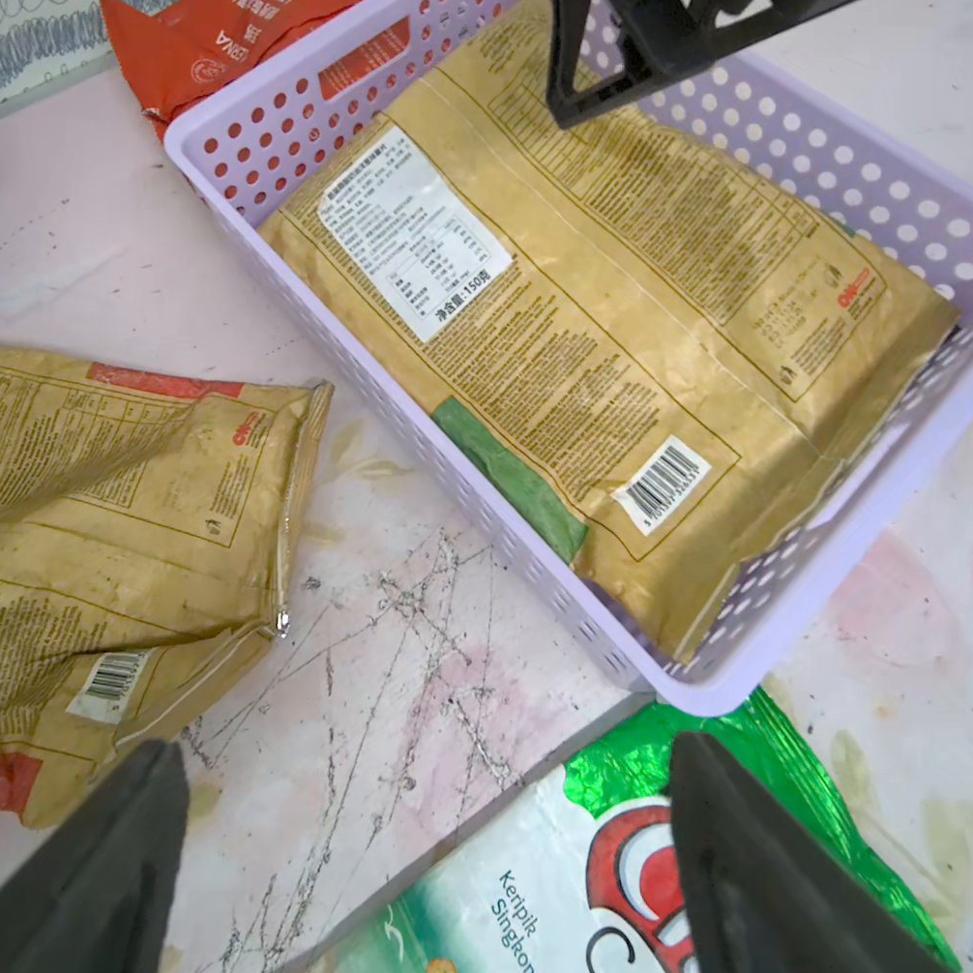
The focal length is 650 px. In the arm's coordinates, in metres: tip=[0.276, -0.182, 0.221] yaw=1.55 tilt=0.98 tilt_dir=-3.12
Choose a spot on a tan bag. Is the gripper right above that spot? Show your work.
Tan bag: at (3, 578)
Where the gripper would land: (464, 785)
Gap right in the image ≈ -0.191 m
Gap up in the image ≈ 0.072 m
Image right, in the arm's axes = (cos(yaw), sin(yaw)) = (cos(1.55), sin(1.55)) = (0.021, 1.000)
Image up, in the arm's axes = (-sin(yaw), cos(yaw)) = (-1.000, 0.021)
Move = gap right * image right + gap up * image up = -0.191 * (0.021, 1.000) + 0.072 * (-1.000, 0.021) = (-0.076, -0.189) m
Target = tip + move = (0.276, -0.182) + (-0.076, -0.189) = (0.200, -0.371) m
Length of the move = sqrt((-0.076)^2 + (-0.189)^2) = 0.204 m
Lined up (within 0.02 m)? 0.204 >= 0.02, so no
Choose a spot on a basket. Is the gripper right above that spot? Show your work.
Basket: at (274, 127)
Where the gripper would land: (464, 785)
Gap right in the image ≈ -0.093 m
Gap up in the image ≈ 0.299 m
Image right, in the arm's axes = (cos(yaw), sin(yaw)) = (cos(1.55), sin(1.55)) = (0.021, 1.000)
Image up, in the arm's axes = (-sin(yaw), cos(yaw)) = (-1.000, 0.021)
Move = gap right * image right + gap up * image up = -0.093 * (0.021, 1.000) + 0.299 * (-1.000, 0.021) = (-0.301, -0.087) m
Target = tip + move = (0.276, -0.182) + (-0.301, -0.087) = (-0.025, -0.269) m
Length of the move = sqrt((-0.301)^2 + (-0.087)^2) = 0.313 m
Lined up (within 0.02 m)? 0.313 >= 0.02, so no
